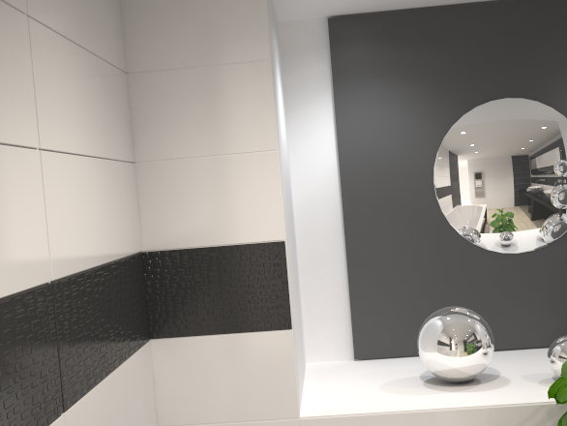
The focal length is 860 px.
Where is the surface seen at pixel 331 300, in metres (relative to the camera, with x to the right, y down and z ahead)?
(0.20, 0.36, 3.51)

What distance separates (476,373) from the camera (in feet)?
9.54

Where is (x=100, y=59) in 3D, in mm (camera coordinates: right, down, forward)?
(-505, -422, 2357)

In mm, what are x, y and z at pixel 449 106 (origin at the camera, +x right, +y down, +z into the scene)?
(661, -426, 3442)

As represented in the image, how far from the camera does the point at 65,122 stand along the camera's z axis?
199 cm

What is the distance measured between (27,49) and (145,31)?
939mm

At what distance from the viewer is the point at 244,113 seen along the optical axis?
2664 millimetres

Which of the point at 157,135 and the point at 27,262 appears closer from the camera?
the point at 27,262

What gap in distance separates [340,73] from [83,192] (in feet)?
5.35

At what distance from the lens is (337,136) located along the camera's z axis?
3467mm

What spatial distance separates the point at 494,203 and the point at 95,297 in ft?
6.05

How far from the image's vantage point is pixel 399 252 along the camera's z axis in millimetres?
3467

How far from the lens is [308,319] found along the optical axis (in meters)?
3.52

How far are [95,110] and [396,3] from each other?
151 cm

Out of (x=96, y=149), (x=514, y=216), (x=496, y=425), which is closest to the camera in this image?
(x=96, y=149)

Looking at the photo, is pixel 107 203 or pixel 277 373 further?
pixel 277 373

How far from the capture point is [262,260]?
267cm

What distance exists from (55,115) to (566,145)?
2.20 metres

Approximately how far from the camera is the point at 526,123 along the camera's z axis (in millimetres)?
3399

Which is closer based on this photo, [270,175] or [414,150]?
[270,175]

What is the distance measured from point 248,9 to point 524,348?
180cm

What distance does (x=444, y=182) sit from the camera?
3436 millimetres

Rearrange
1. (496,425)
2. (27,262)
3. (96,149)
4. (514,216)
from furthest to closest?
(514,216)
(496,425)
(96,149)
(27,262)
